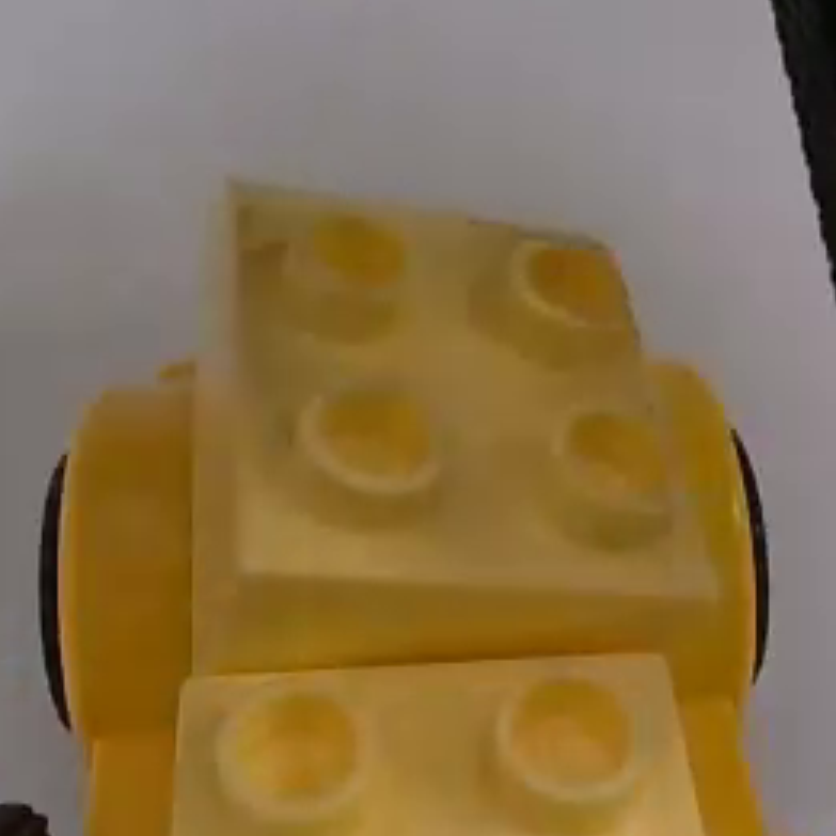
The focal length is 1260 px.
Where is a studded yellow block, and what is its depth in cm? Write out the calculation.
Position in the image: (440, 475)
Edge pixels: (197, 429), (674, 451)
Size in pixels = sqrt((674 - 197)^2 + (451 - 429)^2) = 478 px
True size: about 3.5 cm
Depth = focal length * true size / size in pixels = 1260 * 3.5 / 478 = 9.2 cm
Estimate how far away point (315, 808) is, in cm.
7.4
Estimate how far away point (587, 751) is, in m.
0.080
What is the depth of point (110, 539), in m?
0.097
